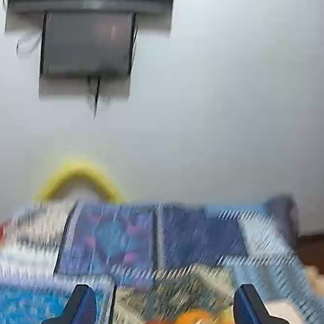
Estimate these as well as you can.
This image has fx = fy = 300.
Say whether the point at (6, 48) sits closer to the lens than the point at (177, 133) does.
yep
Any idea how far the point at (297, 101) is from the point at (222, 87)? (Unit: m) Roughly is fine.
0.5 m
Could you tell me how far apart the point at (177, 133) and the point at (6, 48) really are? (Unit: m) Roughly is fine.
0.9 m
Which one is closer to the lens, the point at (72, 46) or the point at (222, 87), in this image?
the point at (72, 46)
Which is the far one, the point at (297, 101) or the point at (43, 144)?
the point at (297, 101)
does the camera sit more than 2 m from the point at (72, 162)
nope
